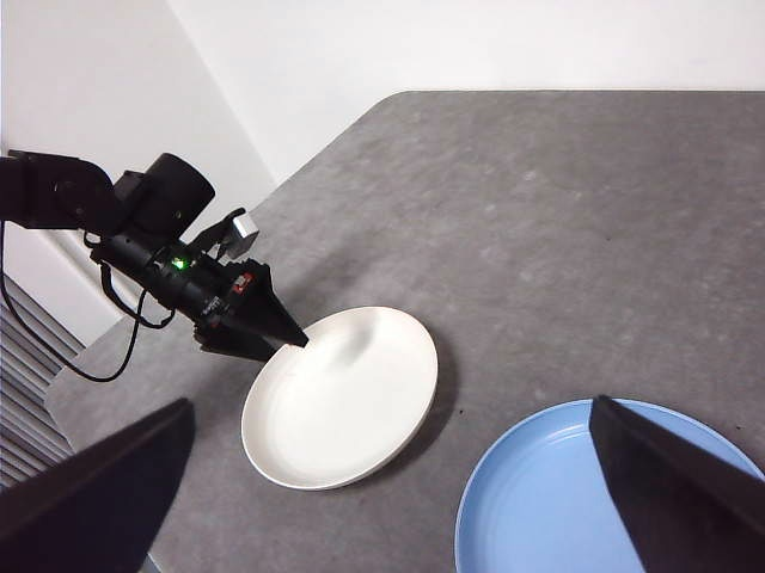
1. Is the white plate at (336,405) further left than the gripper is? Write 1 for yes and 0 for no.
1
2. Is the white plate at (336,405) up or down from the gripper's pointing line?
Shift down.
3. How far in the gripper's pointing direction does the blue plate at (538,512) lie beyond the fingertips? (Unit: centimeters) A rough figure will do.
Still 19 centimeters.
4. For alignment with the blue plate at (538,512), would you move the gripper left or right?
I'm going with right.
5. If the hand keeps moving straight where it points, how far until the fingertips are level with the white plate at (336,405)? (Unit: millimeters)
339 millimeters or so.
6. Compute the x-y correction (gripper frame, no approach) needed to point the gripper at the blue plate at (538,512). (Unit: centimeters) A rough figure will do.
Move 10 centimeters right and 21 centimeters down.
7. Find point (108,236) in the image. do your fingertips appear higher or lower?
In the image, the fingertips appear lower than point (108,236).
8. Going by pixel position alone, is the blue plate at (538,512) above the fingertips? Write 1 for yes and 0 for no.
0.
